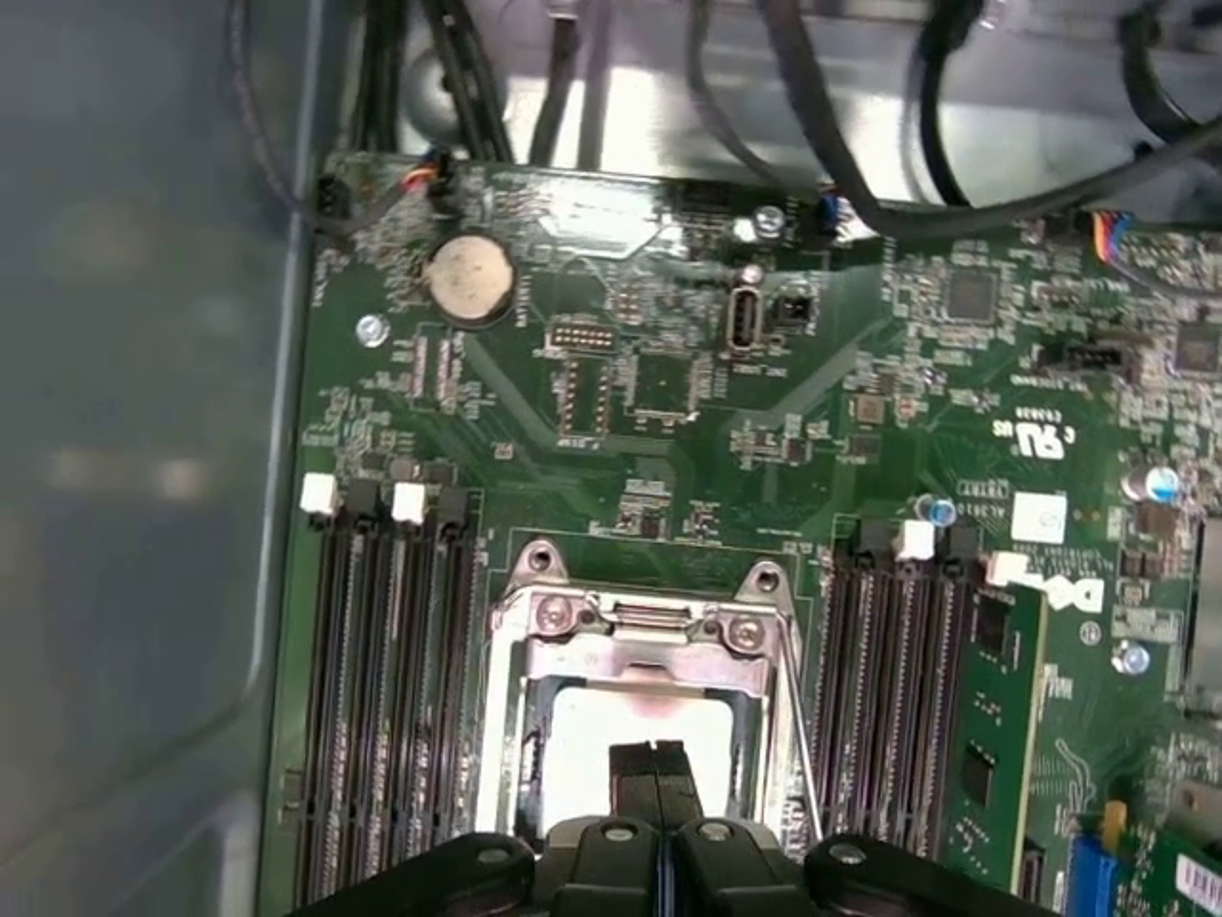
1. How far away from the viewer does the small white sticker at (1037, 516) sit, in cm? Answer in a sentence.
The z-distance from the camera to the small white sticker at (1037, 516) is 18.7cm.
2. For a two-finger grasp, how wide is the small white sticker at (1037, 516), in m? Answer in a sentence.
The breadth of the small white sticker at (1037, 516) is about 0.014m.
